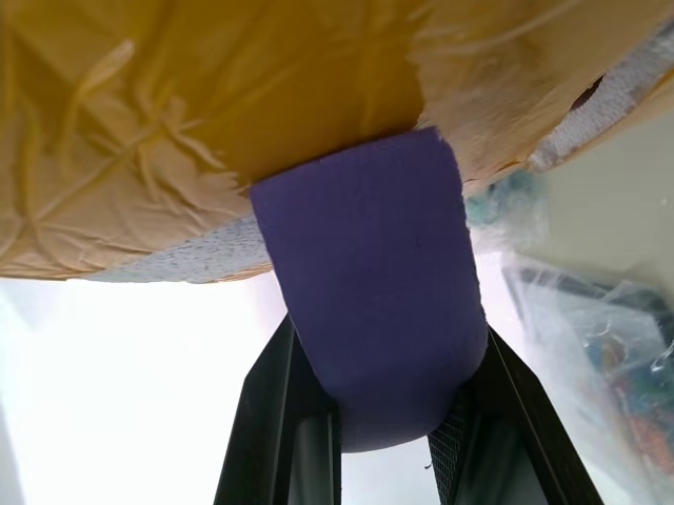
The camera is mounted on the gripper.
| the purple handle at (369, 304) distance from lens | 0.06 m |
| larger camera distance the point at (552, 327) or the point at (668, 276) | the point at (552, 327) |
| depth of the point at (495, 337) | 0.07 m |
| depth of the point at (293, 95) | 0.05 m |
